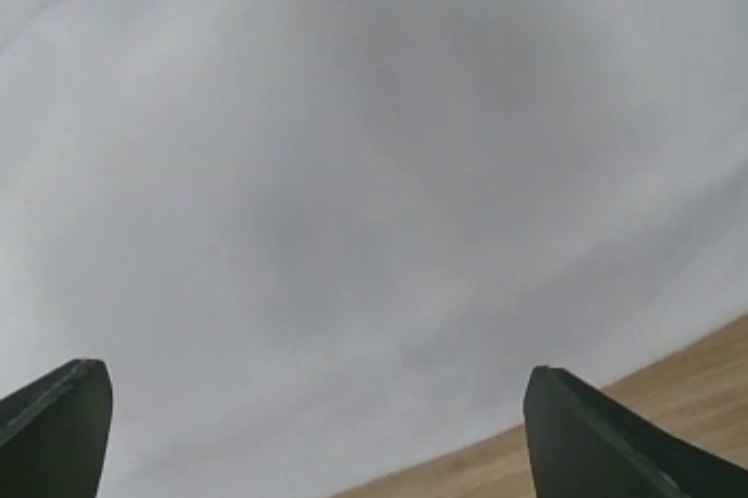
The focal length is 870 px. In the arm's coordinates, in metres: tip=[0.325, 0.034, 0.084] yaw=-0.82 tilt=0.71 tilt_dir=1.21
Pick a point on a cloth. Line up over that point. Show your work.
Cloth: at (321, 91)
Going straight down, the gripper lands at: (417, 285)
Gap right in the picture: about -0.026 m
Gap up in the picture: about 0.046 m
Picture right, in the arm's axes = (cos(yaw), sin(yaw)) = (cos(-0.82), sin(-0.82)) = (0.682, -0.731)
Picture up, in the arm's axes = (-sin(yaw), cos(yaw)) = (0.731, 0.682)
Move = gap right * picture right + gap up * picture up = -0.026 * (0.682, -0.731) + 0.046 * (0.731, 0.682) = (0.016, 0.050) m
Goal = tip + move = (0.325, 0.034) + (0.016, 0.050) = (0.341, 0.084) m
Length of the move = sqrt(0.016^2 + 0.050^2) = 0.052 m
Lined up to begin with (within 0.02 m)? 0.052 >= 0.02, so no
